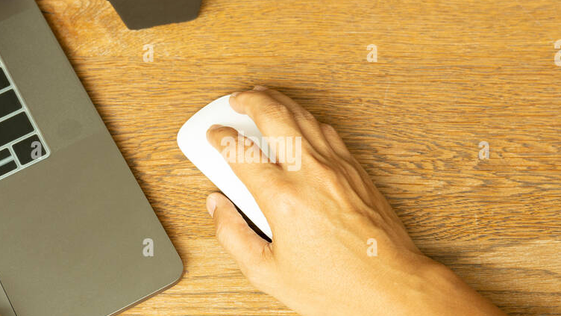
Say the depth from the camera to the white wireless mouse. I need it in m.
Looks like 0.40 meters.
